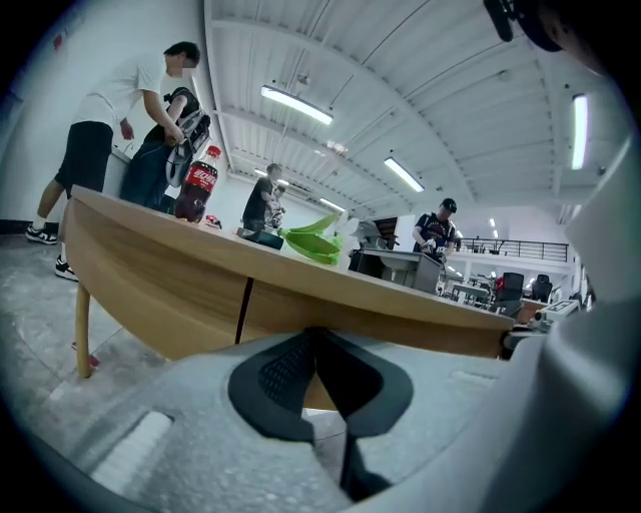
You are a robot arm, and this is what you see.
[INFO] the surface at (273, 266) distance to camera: 0.08m
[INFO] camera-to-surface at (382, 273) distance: 1.94m
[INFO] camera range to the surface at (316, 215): 5.44m
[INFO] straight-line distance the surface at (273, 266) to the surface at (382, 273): 2.08m
